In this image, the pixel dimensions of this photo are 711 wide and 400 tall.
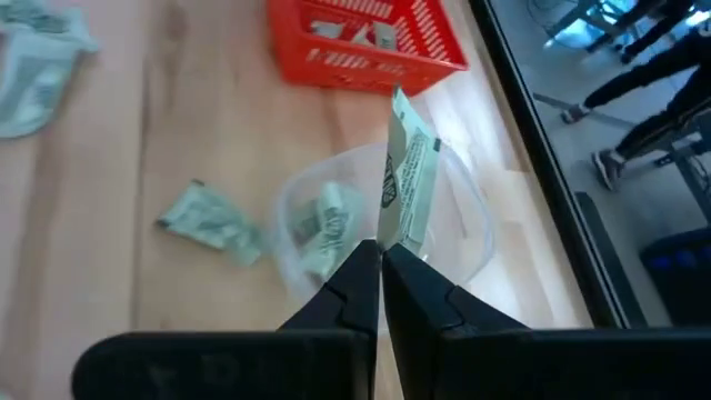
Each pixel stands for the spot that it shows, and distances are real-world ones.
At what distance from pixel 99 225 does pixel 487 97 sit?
367 mm

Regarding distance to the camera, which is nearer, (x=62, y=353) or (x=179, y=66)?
(x=62, y=353)

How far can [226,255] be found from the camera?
19.8cm

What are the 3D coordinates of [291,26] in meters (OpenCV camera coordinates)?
(-0.038, -0.106, 0.223)

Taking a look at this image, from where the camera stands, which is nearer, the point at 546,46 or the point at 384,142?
the point at 384,142

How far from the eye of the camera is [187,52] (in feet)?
0.78

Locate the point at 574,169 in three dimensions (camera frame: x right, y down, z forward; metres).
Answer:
(1.249, -0.161, 2.030)

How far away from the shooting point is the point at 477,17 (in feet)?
1.49

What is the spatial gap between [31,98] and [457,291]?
218 millimetres

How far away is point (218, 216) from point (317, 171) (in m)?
0.07

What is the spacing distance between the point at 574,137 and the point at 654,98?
155.6cm

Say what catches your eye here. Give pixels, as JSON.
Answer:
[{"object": "clear bin", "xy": [467, 227]}, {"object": "wrapper", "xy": [406, 177]}]

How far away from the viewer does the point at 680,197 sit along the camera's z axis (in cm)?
260.1

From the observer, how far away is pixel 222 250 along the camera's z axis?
198 mm

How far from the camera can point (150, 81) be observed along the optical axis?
0.713ft

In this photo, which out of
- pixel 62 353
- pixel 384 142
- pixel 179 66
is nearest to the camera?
pixel 62 353

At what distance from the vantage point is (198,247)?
7.58 inches

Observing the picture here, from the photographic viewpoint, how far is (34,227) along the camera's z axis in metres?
0.16
